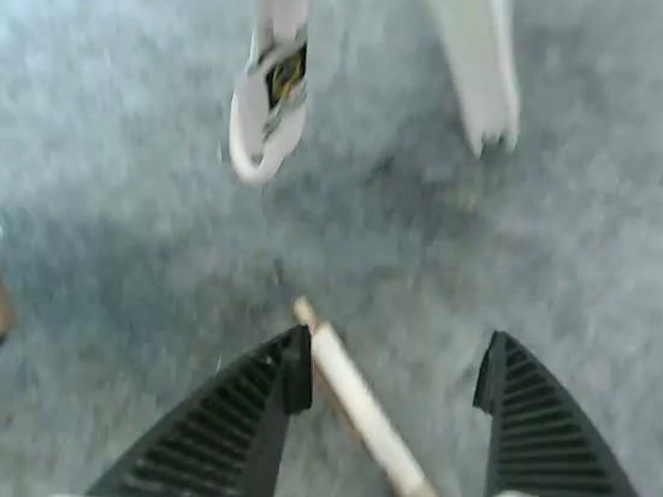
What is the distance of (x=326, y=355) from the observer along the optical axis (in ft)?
0.661

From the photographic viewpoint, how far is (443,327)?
0.212m

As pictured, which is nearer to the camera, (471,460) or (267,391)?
(267,391)

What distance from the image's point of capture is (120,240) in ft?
0.683

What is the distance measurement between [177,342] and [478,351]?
11.4 cm

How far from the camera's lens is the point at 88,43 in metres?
0.229

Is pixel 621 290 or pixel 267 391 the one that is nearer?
pixel 267 391

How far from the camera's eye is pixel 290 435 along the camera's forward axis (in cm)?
19.6

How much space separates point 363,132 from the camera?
0.763 ft

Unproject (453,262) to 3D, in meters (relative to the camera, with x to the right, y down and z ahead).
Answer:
(0.050, 0.006, 0.220)

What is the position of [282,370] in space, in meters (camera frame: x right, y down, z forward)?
(-0.011, 0.027, 0.119)

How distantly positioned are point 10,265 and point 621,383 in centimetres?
23.7

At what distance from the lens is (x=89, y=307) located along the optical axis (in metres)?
0.200

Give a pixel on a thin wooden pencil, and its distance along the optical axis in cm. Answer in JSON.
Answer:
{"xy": [365, 415], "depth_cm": 19.7}

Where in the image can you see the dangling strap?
(268, 102)

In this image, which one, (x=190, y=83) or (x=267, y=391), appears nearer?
(x=267, y=391)

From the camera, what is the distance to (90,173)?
0.214 metres

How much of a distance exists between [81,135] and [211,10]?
0.079 meters

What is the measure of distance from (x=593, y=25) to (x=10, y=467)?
1.021ft
